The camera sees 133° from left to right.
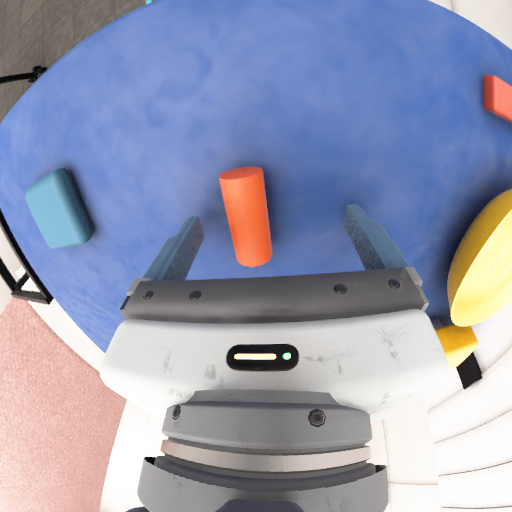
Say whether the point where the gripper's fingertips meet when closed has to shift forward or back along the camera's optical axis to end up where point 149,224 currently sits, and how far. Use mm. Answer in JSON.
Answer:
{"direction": "forward", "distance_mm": 26}

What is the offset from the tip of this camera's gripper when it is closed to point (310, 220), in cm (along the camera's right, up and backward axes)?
(3.3, 0.3, -1.5)

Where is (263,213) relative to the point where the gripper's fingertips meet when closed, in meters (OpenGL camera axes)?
(-0.007, 0.003, 0.011)

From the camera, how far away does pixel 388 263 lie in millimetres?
94

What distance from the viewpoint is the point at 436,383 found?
0.038m

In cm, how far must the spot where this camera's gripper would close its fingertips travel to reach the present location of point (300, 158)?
5.0

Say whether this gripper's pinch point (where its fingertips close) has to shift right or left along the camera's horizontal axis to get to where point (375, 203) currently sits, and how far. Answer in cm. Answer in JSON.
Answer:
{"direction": "right", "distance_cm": 8.7}

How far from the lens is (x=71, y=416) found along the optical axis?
2.703 feet

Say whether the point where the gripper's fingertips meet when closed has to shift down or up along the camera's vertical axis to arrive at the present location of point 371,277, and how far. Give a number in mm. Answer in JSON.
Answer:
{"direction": "down", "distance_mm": 34}

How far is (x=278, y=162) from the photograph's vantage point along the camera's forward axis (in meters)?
0.149

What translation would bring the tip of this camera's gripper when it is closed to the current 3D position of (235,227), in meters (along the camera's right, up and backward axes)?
(-0.027, -0.007, 0.008)

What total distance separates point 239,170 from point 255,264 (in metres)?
0.071

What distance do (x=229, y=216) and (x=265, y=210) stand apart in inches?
1.01

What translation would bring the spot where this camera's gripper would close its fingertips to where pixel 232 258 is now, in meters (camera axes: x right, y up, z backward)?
(-0.034, -0.029, -0.044)

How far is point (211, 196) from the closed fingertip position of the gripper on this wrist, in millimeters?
53

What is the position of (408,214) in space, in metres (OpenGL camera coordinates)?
(0.137, 0.037, -0.163)

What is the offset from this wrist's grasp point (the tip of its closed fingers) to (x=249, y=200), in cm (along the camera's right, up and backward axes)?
(-1.7, 0.9, 2.3)

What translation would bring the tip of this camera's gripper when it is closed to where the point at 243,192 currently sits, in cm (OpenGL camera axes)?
(-2.0, 1.4, 2.6)

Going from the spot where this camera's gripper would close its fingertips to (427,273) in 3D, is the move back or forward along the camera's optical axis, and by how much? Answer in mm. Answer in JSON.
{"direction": "forward", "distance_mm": 40}

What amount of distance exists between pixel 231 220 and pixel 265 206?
2.6cm
